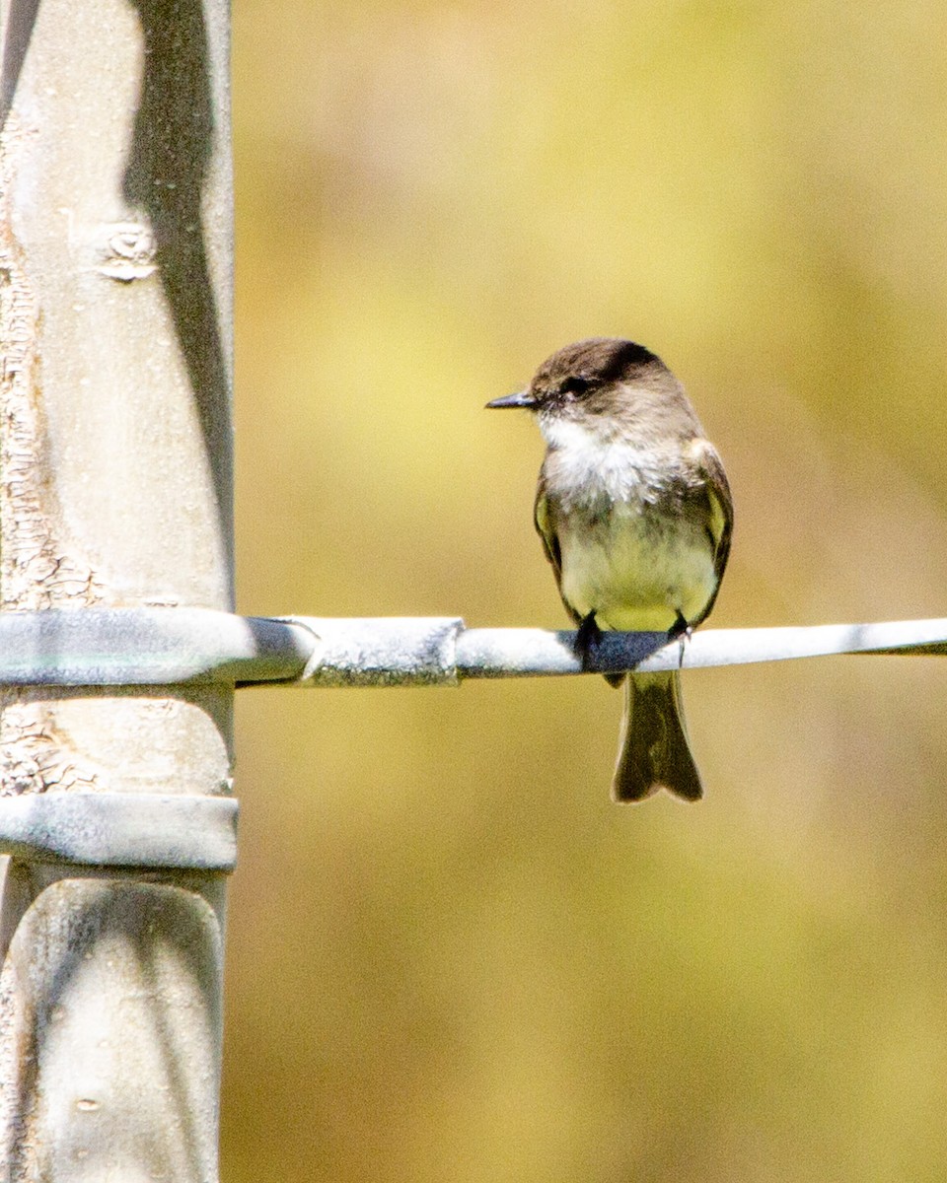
Before I do anything, I need to know how wide the bird @ (628, 528) is. (Unit: centimetres) Roughly is fine. Answer in JSON.
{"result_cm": 6}

Say the depth of the bird @ (628, 528). (Unit: centimetres) Roughly is fine. Answer in JSON.
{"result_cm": 71}

